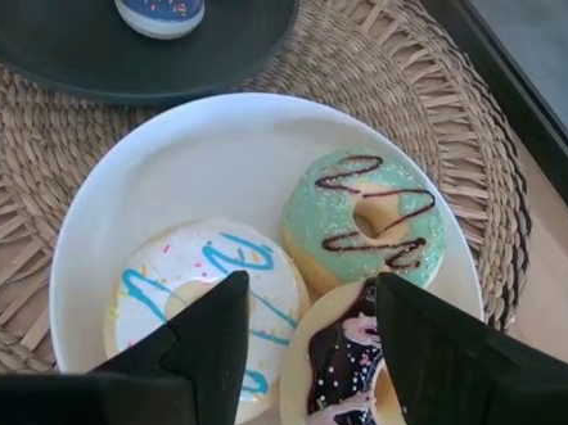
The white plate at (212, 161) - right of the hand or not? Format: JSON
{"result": false}
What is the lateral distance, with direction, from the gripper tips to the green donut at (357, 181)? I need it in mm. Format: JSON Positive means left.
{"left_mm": -30}
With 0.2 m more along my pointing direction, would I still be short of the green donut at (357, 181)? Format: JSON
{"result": false}
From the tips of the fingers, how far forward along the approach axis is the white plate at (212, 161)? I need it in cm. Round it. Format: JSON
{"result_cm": 12}
